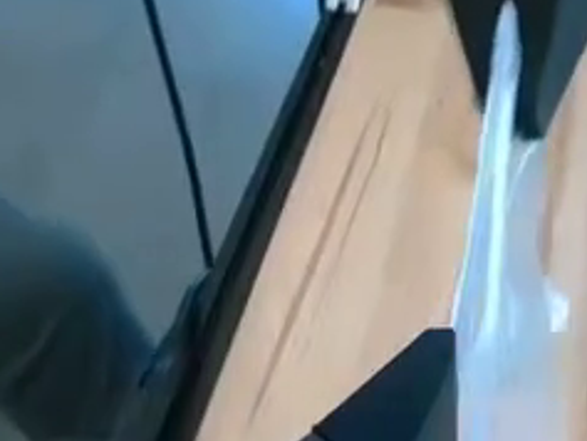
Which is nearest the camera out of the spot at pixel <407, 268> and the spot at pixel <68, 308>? the spot at pixel <407, 268>
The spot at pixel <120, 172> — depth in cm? about 141 cm
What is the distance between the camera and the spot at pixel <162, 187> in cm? about 138 cm
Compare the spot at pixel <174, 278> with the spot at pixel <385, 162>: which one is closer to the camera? the spot at pixel <385, 162>
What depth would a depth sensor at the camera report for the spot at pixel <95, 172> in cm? about 142 cm
